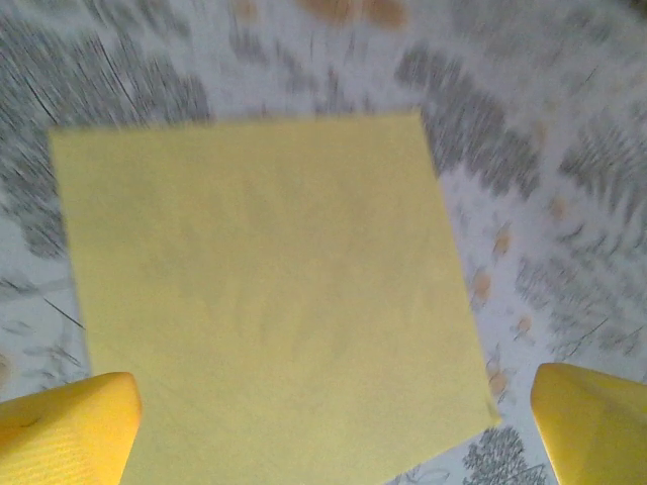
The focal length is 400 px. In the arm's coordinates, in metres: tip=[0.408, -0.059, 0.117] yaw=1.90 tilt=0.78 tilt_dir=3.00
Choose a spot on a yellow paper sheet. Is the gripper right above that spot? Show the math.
Yellow paper sheet: at (268, 270)
Spot straight below the gripper: (246, 361)
Offset right in the image ≈ 0.008 m
Offset up in the image ≈ 0.043 m
Image right, in the arm's axes = (cos(yaw), sin(yaw)) = (cos(1.90), sin(1.90)) = (-0.323, 0.946)
Image up, in the arm's axes = (-sin(yaw), cos(yaw)) = (-0.946, -0.323)
Move = offset right × image right + offset up × image up = 0.008 × (-0.323, 0.946) + 0.043 × (-0.946, -0.323) = (-0.043, -0.006) m
New position = tip + move = (0.408, -0.059) + (-0.043, -0.006) = (0.365, -0.065) m
Length of the move = √((-0.043)² + (-0.006)²) = 0.043 m
Lined up (within 0.02 m)? 0.043 ≥ 0.02, so no
